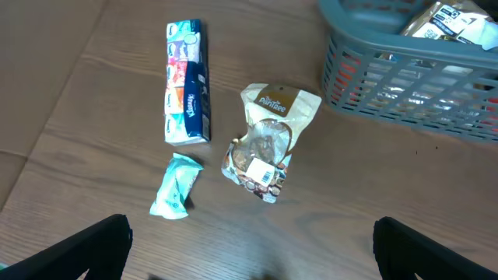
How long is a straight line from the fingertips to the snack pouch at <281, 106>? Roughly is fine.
Roughly 15 inches.
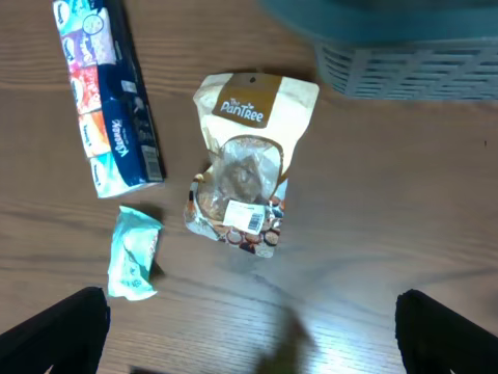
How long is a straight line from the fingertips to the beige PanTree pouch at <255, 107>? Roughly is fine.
Roughly 13 inches.
